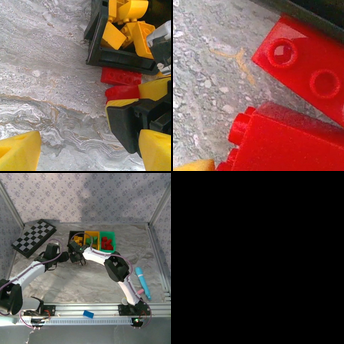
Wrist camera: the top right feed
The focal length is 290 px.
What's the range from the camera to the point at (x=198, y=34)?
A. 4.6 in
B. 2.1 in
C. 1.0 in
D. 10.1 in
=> A
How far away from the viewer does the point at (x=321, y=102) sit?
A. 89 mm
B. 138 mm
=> A
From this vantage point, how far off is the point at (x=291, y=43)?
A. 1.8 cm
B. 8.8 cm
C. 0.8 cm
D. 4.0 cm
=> B
